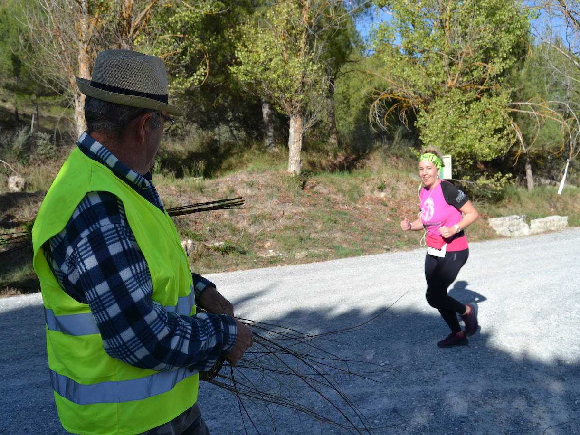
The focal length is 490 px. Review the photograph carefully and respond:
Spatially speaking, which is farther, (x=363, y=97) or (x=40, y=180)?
(x=363, y=97)

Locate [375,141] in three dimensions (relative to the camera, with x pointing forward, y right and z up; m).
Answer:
(23.98, 4.15, 3.70)

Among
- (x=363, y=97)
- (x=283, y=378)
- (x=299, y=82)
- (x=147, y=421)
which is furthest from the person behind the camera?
(x=363, y=97)

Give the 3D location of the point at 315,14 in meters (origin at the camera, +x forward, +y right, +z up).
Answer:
(16.54, 0.84, 6.82)

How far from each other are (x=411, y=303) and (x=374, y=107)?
16621 millimetres

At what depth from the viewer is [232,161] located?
19526mm

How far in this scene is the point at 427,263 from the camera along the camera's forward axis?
499 cm

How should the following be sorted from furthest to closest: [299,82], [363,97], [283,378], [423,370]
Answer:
1. [363,97]
2. [299,82]
3. [423,370]
4. [283,378]

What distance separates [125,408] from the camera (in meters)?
1.50

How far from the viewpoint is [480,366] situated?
4.57 m

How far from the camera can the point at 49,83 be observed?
64.1 feet

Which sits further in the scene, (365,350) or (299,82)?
(299,82)

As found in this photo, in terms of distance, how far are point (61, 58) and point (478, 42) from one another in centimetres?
1326

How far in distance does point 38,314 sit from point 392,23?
1572 centimetres

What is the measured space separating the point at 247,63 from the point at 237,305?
445 inches

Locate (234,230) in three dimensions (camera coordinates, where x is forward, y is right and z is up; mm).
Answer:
(12405, -1393, -315)

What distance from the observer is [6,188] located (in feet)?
43.8

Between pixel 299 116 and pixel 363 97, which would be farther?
pixel 363 97

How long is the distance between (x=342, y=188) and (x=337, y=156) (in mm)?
4631

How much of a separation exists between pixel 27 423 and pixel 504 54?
1782 cm

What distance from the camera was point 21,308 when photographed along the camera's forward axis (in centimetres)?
692

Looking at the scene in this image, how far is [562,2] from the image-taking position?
1791 centimetres

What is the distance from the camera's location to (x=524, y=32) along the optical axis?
60.7ft
